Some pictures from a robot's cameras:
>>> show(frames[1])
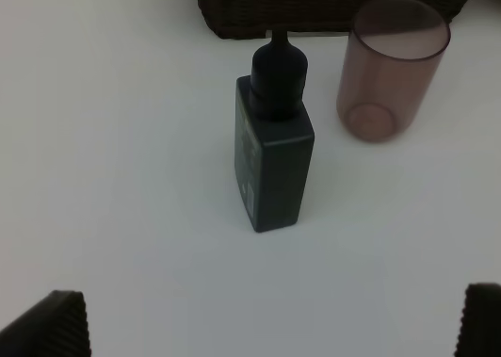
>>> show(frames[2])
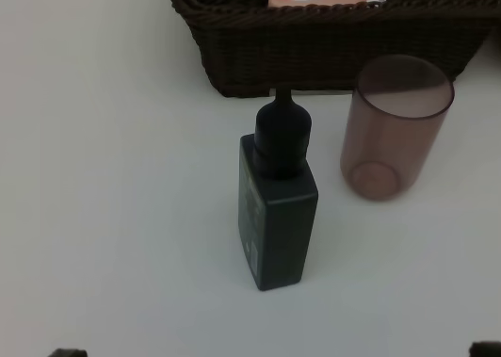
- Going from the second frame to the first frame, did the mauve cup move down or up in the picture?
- Up.
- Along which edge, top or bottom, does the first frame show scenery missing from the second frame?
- Bottom.
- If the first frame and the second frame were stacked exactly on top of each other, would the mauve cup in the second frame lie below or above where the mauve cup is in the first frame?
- Below.
